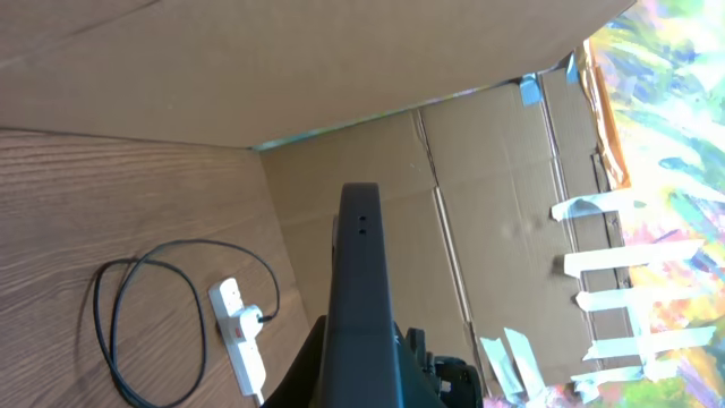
**Question:** How far does the camera sit from point (x=318, y=368) in cm? Number only.
**Answer:** 6.6

**Question:** Could you check if point (x=700, y=201) is closer to the camera than 60 cm?
**Answer:** no

**Question:** distance from point (x=606, y=124) to point (x=36, y=104) in cm? Number only.
**Answer:** 105.3

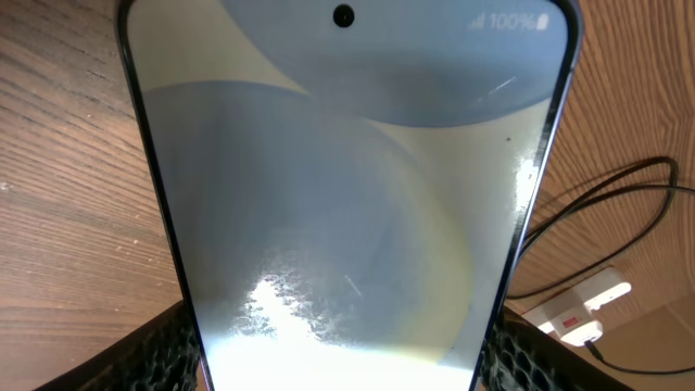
**Question:** How far does the camera sit from point (x=655, y=305) in cm? Number only.
**Answer:** 67.8

**Question:** Could you check if point (x=38, y=73) is closer to the camera than 8.1 cm?
**Answer:** no

**Question:** distance from point (x=176, y=330) to point (x=28, y=110) in cm? Number only.
**Answer:** 12.8

